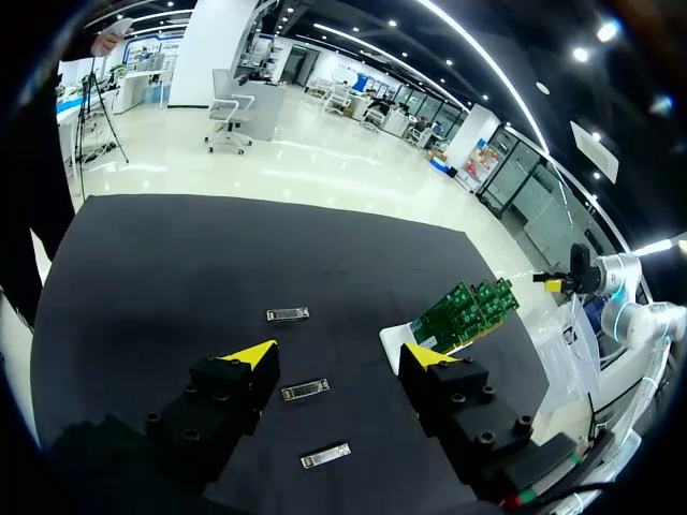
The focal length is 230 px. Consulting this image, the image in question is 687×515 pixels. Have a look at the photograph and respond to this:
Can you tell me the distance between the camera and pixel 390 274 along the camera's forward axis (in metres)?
0.446

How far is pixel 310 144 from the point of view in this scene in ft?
9.625

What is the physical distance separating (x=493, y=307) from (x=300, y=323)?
281 millimetres

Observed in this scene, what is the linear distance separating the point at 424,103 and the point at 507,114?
235.6 centimetres

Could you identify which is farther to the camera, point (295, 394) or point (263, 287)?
point (263, 287)

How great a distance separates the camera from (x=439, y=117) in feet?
16.561

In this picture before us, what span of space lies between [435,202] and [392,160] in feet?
4.224

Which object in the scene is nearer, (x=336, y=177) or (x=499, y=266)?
(x=336, y=177)

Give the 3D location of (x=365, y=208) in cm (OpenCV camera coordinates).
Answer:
(19.6, -53.3, 224.0)

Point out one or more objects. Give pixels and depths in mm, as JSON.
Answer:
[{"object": "grey office chair", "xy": [228, 102], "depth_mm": 1610}]

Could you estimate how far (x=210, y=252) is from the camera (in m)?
0.300

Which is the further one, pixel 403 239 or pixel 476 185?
pixel 476 185

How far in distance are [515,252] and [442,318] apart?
4.933m

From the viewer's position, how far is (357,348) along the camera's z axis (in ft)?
1.005

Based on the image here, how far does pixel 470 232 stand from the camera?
10.268ft

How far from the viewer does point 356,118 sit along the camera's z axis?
495.6 centimetres

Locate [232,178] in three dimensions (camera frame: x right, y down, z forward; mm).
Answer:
(-999, -727, 1715)

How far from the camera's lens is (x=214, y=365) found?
2.94 inches
